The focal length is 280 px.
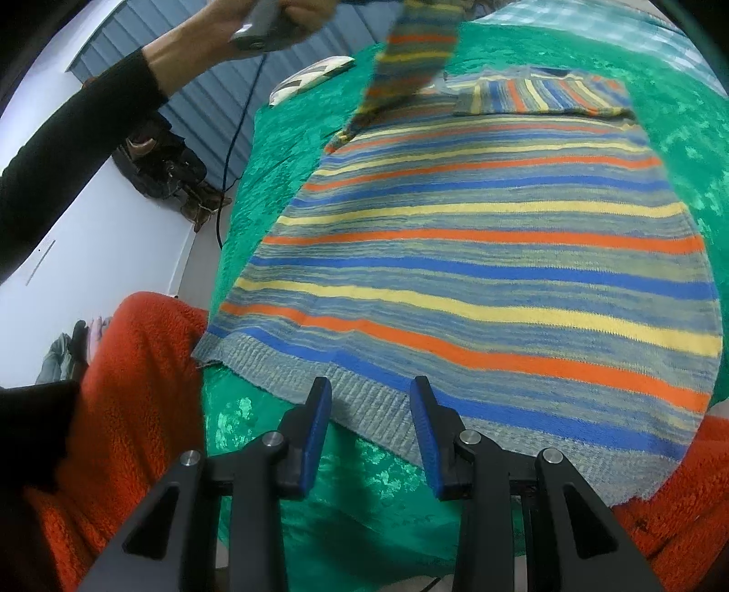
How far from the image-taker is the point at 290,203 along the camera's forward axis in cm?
27.3

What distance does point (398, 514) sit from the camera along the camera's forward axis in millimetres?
96

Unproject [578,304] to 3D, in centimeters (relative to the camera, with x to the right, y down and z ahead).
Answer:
(9.8, -0.4, 10.4)

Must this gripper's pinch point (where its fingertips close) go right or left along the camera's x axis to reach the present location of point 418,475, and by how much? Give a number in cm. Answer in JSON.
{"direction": "right", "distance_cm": 2.1}

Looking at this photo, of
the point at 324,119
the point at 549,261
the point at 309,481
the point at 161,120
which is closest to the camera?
the point at 309,481

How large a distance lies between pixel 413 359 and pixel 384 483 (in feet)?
0.196

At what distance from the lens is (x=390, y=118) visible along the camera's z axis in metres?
0.297

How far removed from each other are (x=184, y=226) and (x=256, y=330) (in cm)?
224.3

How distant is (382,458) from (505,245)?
4.96 inches

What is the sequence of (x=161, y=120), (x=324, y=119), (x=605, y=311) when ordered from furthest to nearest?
(x=161, y=120)
(x=324, y=119)
(x=605, y=311)

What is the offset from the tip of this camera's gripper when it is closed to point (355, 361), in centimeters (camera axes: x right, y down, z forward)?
(-0.7, -1.1, 1.6)

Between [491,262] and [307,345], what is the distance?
116mm

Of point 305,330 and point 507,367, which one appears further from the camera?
point 305,330

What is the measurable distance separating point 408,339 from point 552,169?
15.9 centimetres

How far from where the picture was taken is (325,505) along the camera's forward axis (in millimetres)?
110

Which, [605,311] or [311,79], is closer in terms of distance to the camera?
[605,311]

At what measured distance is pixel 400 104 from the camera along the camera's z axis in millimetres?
305

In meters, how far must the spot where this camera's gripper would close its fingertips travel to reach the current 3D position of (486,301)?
0.071

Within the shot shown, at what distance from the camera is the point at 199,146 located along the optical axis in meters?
1.730

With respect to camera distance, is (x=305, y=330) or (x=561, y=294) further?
(x=305, y=330)

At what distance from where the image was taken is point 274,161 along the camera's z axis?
15.83 inches

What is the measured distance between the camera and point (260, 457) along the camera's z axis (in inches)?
2.69

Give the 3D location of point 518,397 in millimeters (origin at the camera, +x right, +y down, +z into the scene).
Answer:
(63, 35, 101)

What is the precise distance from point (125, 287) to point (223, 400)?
71.40 inches

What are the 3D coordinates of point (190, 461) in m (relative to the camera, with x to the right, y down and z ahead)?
(-0.053, 0.044, 0.063)

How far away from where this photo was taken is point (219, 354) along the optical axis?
0.198m

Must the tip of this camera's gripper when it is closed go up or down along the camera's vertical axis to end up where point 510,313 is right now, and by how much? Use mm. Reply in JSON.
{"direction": "up", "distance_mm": 37}
